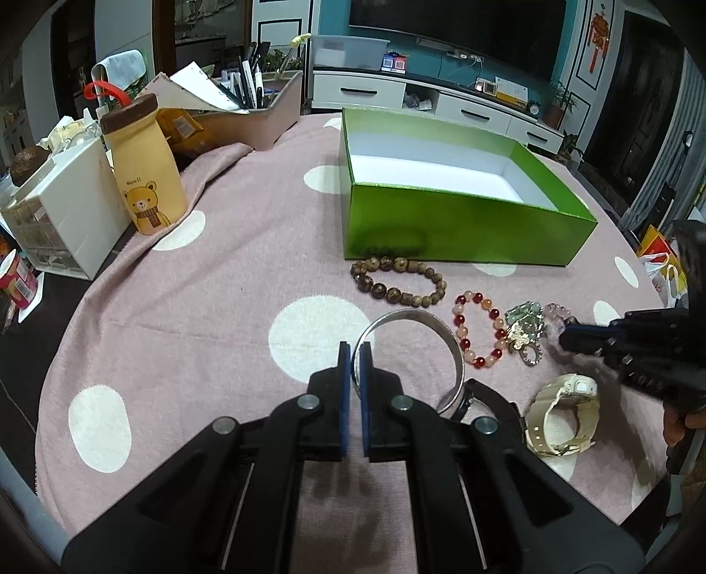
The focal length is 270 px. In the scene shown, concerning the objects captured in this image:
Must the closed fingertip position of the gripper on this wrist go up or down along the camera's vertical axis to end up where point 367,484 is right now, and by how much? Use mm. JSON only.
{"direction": "down", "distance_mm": 81}

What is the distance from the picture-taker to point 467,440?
0.07 m

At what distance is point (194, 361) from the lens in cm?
15.6

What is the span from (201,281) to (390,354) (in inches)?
6.22

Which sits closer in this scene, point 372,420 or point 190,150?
point 372,420

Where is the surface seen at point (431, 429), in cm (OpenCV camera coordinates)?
(2.2, 4.2, 6.6)

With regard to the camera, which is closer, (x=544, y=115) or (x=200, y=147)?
(x=200, y=147)

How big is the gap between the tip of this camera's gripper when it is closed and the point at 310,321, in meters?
0.06

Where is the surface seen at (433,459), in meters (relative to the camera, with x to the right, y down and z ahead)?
(0.020, 0.044, 0.054)

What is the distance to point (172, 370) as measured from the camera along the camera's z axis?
149 mm

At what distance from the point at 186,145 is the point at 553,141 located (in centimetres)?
248.1

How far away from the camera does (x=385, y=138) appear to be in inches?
13.10

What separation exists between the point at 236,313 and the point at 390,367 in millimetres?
115

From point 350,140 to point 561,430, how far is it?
398mm

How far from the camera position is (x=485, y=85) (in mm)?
1505

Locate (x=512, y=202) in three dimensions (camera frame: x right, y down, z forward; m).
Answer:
(0.127, -0.062, 0.184)

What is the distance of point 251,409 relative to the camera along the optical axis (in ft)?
0.47

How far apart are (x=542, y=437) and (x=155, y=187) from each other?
0.38m

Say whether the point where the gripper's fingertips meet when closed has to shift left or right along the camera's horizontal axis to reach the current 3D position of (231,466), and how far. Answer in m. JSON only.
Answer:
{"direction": "left", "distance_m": 0.033}

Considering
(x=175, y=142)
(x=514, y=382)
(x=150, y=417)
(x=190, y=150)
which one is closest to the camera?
(x=150, y=417)

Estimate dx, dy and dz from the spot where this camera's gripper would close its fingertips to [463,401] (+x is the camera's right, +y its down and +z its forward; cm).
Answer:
(6.8, 3.9, 1.3)

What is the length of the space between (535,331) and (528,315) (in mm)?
15

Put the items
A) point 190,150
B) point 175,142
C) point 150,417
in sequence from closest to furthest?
point 150,417, point 175,142, point 190,150

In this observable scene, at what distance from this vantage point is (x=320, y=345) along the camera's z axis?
177 millimetres

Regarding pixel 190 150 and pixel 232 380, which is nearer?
pixel 232 380

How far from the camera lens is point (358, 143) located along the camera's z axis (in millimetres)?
336

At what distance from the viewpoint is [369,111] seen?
11.83 inches
